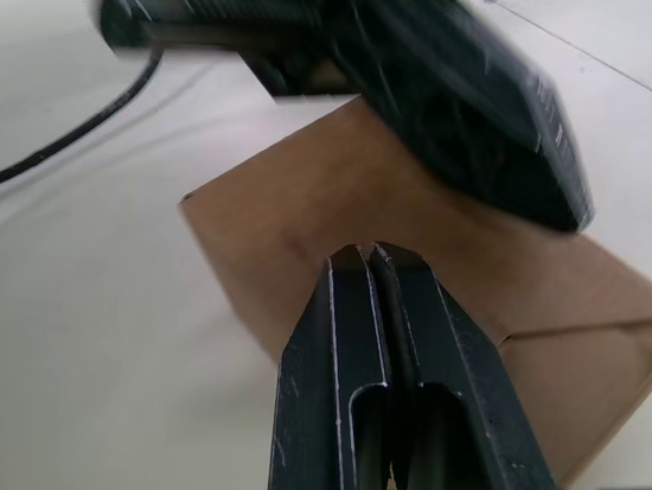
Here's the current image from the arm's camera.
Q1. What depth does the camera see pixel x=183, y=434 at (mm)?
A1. 126

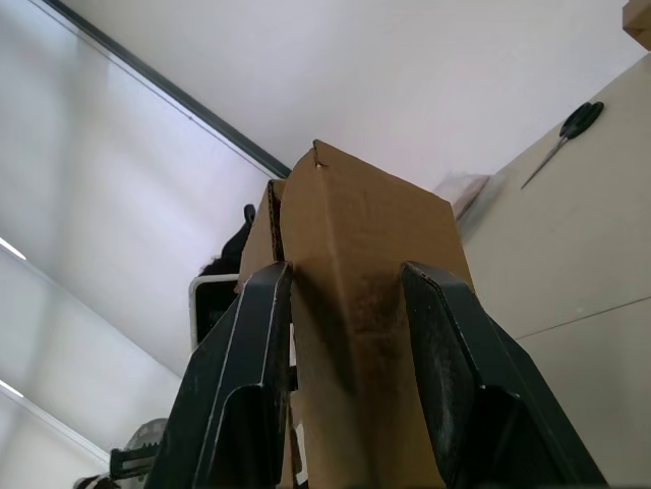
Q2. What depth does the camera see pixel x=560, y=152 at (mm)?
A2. 511

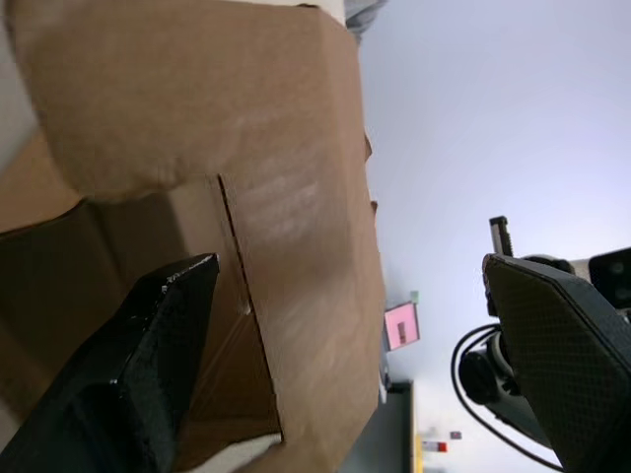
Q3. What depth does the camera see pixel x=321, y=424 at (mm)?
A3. 103

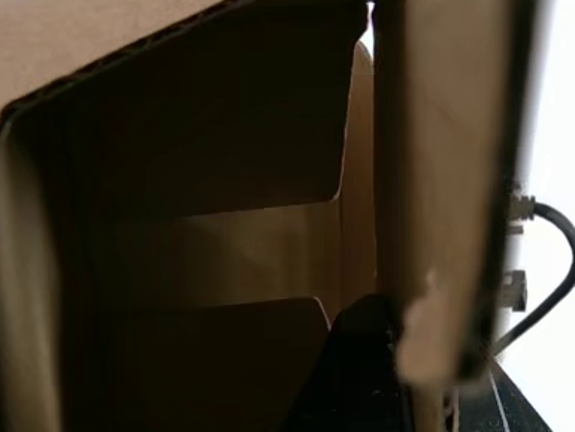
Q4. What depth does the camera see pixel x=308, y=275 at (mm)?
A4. 158

